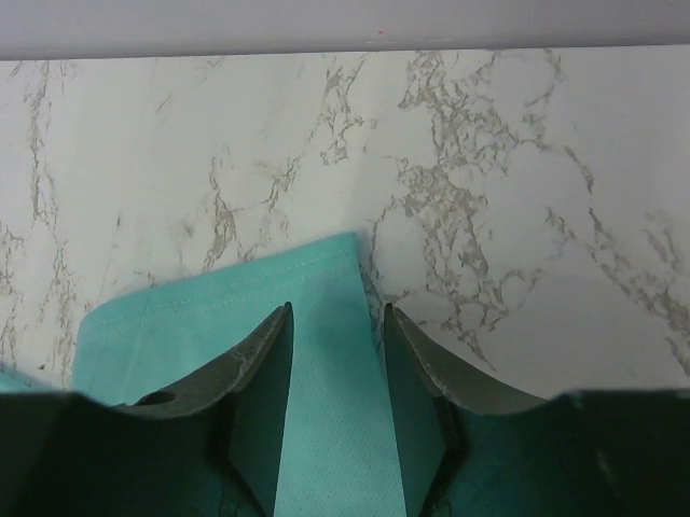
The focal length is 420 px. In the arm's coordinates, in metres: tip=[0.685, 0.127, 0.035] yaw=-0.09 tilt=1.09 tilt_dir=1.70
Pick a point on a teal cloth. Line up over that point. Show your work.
Teal cloth: at (152, 336)
Where the gripper would land: (351, 319)
Error right in the picture ≈ -0.105 m
Error up in the picture ≈ -0.005 m
Picture right, in the arm's axes = (cos(yaw), sin(yaw)) = (cos(-0.09), sin(-0.09)) = (0.996, -0.090)
Picture up, in the arm's axes = (-sin(yaw), cos(yaw)) = (0.090, 0.996)
Move = error right × picture right + error up × picture up = -0.105 × (0.996, -0.090) + (-0.005) × (0.090, 0.996) = (-0.105, 0.004) m
New position = tip + move = (0.685, 0.127) + (-0.105, 0.004) = (0.580, 0.131) m
Distance to move = √((-0.105)² + 0.004²) = 0.105 m
Lined up to begin with (within 0.02 m)? 0.105 ≥ 0.02, so no
